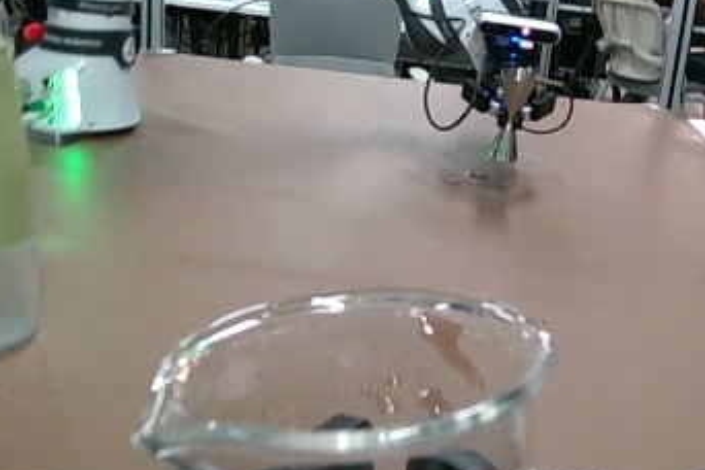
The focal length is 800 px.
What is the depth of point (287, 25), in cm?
263.5
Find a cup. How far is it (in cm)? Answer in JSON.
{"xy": [341, 433], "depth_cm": 9.7}
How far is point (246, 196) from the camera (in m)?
0.97
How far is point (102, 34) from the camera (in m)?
1.08
